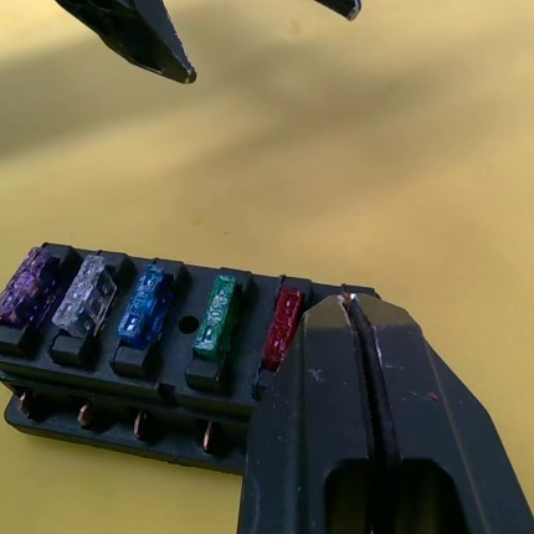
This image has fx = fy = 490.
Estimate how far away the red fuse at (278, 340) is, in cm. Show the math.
Physical span ≈ 2.1 cm
Opposite edges: (270, 370), (294, 289)
Span in pixels = sqrt((294 - 270)^2 + (370 - 289)^2) = 84 px
Distance from the camera = focal length * physical span / span in pixels = 490 * 2.1 / 84 = 12.2 cm
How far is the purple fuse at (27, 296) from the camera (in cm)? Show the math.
Physical span ≈ 2.1 cm
Opposite edges: (10, 323), (54, 257)
Span in pixels = sqrt((54 - 10)^2 + (323 - 257)^2) = 79 px
Distance from the camera = focal length * physical span / span in pixels = 490 * 2.1 / 79 = 13.0 cm
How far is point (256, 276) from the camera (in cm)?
13.1
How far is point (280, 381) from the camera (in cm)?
6.8
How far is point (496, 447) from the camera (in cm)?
6.0
